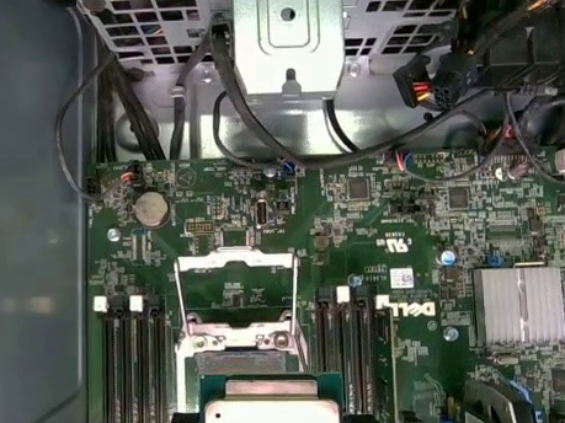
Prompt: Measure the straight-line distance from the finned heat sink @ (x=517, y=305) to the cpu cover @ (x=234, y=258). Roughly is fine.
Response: 0.16 metres.

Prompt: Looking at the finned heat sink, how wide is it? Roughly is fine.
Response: 0.05 metres.

